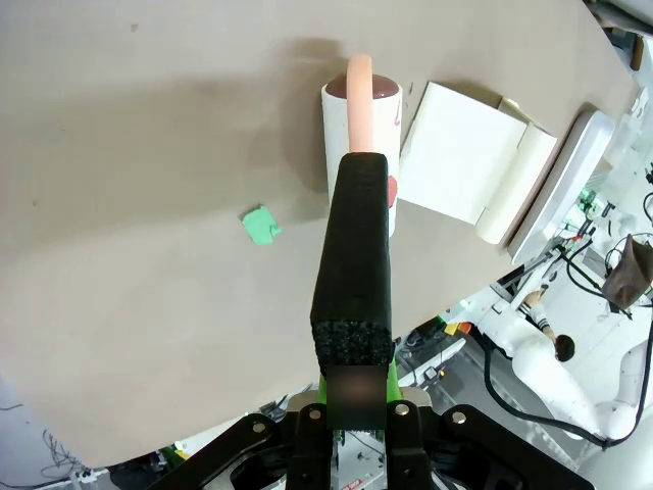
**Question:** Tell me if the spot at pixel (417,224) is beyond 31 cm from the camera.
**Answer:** Yes

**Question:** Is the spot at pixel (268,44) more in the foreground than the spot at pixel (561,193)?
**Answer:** Yes

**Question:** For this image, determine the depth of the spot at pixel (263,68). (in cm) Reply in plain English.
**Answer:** About 17.7 cm.

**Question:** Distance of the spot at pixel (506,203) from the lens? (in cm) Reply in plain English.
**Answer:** Somewhere near 28.0 cm.

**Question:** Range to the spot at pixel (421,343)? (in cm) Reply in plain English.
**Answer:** It's roughly 127.4 cm from the lens.

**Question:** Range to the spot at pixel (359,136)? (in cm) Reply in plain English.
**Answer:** 15.2 cm, roughly.

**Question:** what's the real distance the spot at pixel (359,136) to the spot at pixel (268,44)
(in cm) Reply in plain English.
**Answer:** Around 7.4 cm.

